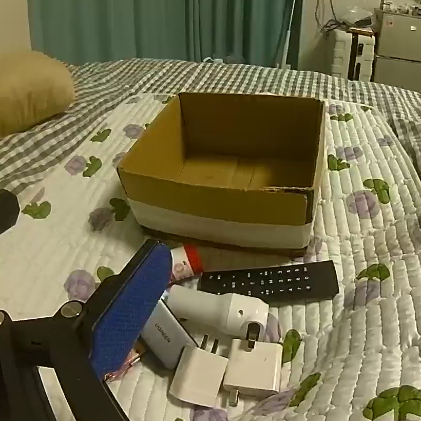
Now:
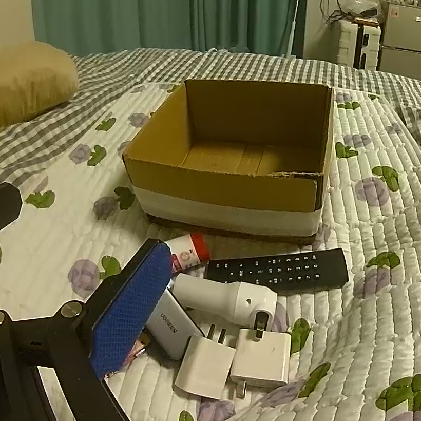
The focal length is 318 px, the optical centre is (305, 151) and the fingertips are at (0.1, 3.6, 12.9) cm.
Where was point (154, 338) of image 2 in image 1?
[149, 347]
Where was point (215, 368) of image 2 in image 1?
[208, 377]
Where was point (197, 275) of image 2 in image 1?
[191, 287]
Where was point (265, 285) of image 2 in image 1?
[257, 296]
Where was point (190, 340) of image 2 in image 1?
[184, 349]
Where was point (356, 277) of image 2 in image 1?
[346, 289]
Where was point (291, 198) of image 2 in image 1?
[282, 212]
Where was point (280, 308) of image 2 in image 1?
[271, 319]
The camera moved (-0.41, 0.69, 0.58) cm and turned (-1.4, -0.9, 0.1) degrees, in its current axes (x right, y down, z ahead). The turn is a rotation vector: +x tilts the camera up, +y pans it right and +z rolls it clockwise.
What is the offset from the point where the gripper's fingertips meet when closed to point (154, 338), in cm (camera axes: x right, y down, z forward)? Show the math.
In image 1: (149, 347)
Lens distortion: too large to triangulate
Depth ≈ 21.6 cm
Right of the camera ≈ -12.9 cm
Down from the camera ≈ 16.1 cm
Offset = (right, down, depth) − fingertips = (-12.9, 16.1, 21.6) − (0.1, 3.6, 12.9) = (-13.0, 12.5, 8.7) cm
Would the fingertips close on that exact spot? no
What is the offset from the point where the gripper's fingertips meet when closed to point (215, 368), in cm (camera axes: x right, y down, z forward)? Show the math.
In image 1: (208, 377)
Lens distortion: too large to triangulate
Depth ≈ 21.2 cm
Right of the camera ≈ -7.5 cm
Down from the camera ≈ 18.2 cm
Offset = (right, down, depth) − fingertips = (-7.5, 18.2, 21.2) − (0.1, 3.6, 12.9) = (-7.6, 14.6, 8.3) cm
Would the fingertips close on that exact spot? no
